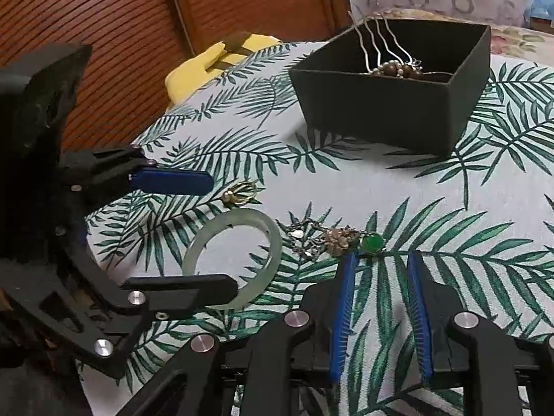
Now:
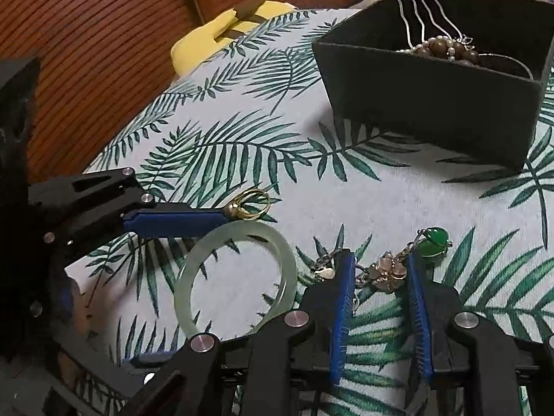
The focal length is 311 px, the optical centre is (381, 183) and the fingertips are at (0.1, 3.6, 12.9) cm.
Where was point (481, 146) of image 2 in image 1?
[416, 141]
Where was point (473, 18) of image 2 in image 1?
[421, 44]
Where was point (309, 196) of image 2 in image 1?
[286, 184]
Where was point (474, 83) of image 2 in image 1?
[410, 93]
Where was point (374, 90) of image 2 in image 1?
[336, 104]
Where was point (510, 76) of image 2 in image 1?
[433, 83]
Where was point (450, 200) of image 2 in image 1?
[391, 181]
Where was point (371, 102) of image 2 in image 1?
[336, 115]
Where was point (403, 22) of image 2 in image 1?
[363, 51]
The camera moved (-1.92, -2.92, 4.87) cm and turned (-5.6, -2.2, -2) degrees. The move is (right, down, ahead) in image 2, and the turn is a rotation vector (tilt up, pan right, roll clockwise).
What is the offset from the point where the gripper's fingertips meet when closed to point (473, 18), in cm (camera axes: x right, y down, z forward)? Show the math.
In image 1: (421, 44)
Lens distortion: too large to triangulate
Estimated depth ≈ 21.3 cm
Right of the camera ≈ 7.3 cm
Down from the camera ≈ -13.1 cm
Offset = (right, down, depth) − fingertips = (7.3, -13.1, 21.3) − (0.1, 3.6, 12.9) = (7.2, -16.7, 8.4) cm
Between the fingers? no
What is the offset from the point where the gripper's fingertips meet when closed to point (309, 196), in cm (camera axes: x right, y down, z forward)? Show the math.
In image 1: (286, 184)
Lens distortion: small
With the camera's turn undone = (286, 184) rotated by (5.6, 2.2, 2) degrees = (299, 151)
Parallax in y = 151 − 196 = -45 px
Pixels from centre = 151 − 183 = -32 px
Depth = (focal length × move down − pixels from centre × move ahead) ÷ parallax = (311 × (-2.92) − (-32) × 4.87) ÷ (-45) = (-908.12 − (-155.84)) ÷ (-45) = -752.28 ÷ (-45) = 16.7 cm
Right of the camera = (x − centre x) × depth ÷ focal length = (309 − 381) × 16.7 ÷ 311 = -3.9 cm
Down from the camera = (y − centre y) × depth ÷ focal length = (196 − 183) × 16.7 ÷ 311 = 0.7 cm
Offset = (right, down, depth) − fingertips = (-3.9, 0.7, 16.7) − (0.1, 3.6, 12.9) = (-4.0, -2.9, 3.8) cm
Between the fingers? no
